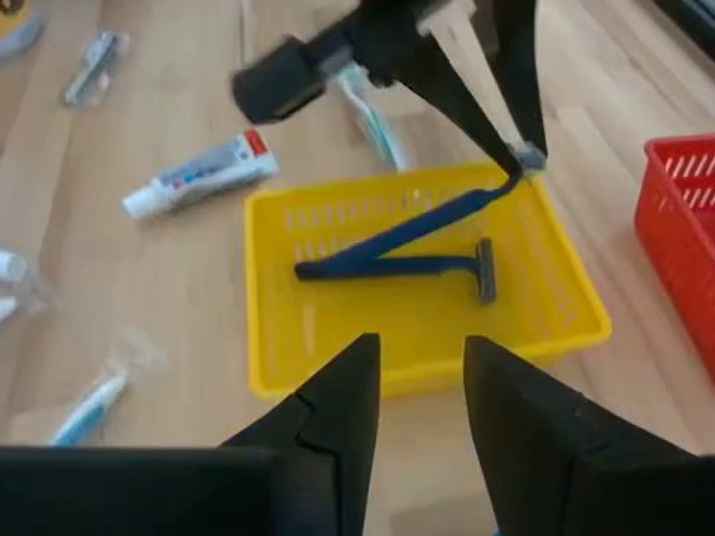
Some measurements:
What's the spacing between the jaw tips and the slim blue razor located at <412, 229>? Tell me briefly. 150 mm in a straight line.
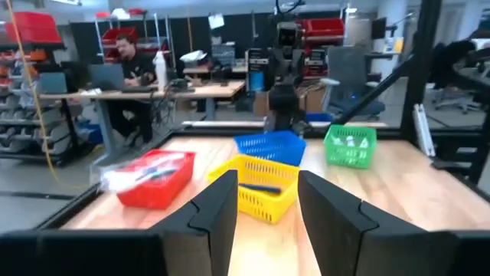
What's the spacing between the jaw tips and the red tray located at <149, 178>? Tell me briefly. 388 mm in a straight line.
